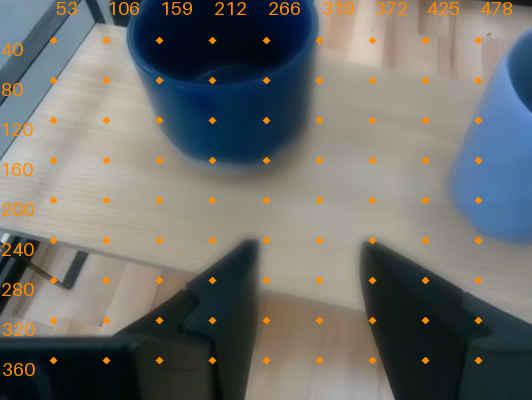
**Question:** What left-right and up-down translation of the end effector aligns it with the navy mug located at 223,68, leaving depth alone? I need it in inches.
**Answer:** 2.0 inches left, then 1.5 inches up

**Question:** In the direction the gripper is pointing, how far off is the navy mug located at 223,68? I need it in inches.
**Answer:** 8.8 inches

